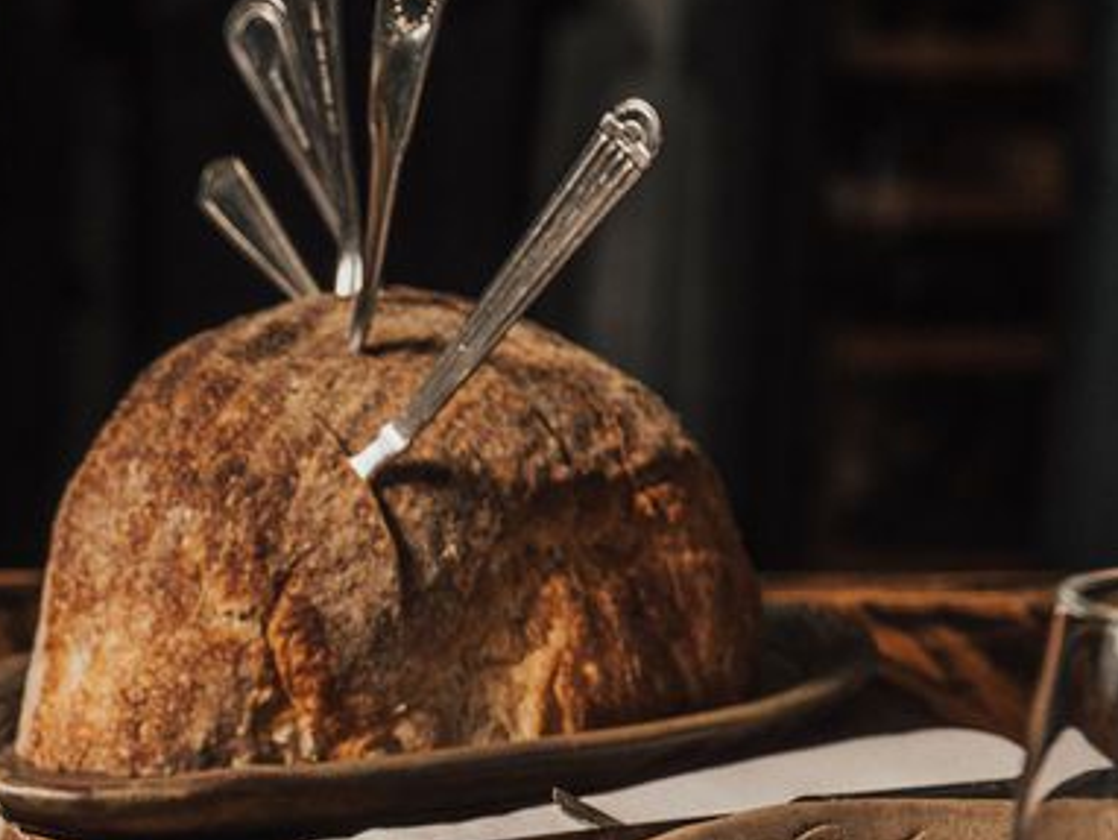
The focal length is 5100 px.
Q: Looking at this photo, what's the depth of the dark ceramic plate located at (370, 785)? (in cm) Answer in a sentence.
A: Seen from the camera, the dark ceramic plate located at (370, 785) lies at a depth of 121.2 cm.
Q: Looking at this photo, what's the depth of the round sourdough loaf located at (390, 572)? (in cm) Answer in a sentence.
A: Seen from the camera, the round sourdough loaf located at (390, 572) lies at a depth of 123.5 cm.
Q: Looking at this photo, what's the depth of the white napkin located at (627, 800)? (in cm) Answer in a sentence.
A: Seen from the camera, the white napkin located at (627, 800) lies at a depth of 120.0 cm.
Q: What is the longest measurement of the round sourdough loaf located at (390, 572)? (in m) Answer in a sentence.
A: The maximum extent of the round sourdough loaf located at (390, 572) is roughly 0.170 m.
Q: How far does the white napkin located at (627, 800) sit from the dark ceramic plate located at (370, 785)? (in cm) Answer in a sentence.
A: The dark ceramic plate located at (370, 785) and the white napkin located at (627, 800) sit about 6.1 cm from each other.
